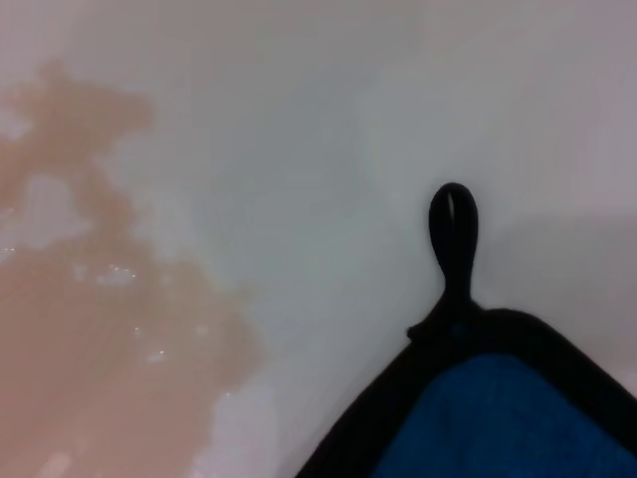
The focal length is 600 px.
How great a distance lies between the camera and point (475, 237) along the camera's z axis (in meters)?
0.208

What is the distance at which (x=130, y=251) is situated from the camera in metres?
0.207

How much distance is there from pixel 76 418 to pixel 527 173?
0.567 feet

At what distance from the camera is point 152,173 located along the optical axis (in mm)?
214

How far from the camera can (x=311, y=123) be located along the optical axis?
218mm

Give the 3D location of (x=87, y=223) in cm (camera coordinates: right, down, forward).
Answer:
(-8.2, -0.6, 20.9)

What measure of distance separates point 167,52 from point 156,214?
0.062 metres

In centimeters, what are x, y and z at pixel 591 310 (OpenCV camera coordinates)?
(9.0, 2.3, 20.5)

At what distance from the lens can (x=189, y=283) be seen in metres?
0.205

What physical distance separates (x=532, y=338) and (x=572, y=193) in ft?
0.176

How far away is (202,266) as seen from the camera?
206 millimetres

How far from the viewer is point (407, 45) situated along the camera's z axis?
8.91 inches

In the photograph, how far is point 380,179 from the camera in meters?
0.214

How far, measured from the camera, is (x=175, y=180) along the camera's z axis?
0.213 m

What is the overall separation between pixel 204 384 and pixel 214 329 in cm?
1.8

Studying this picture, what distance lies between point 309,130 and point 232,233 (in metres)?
0.046

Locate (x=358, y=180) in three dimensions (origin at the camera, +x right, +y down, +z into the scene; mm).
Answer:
(12, -21, 214)
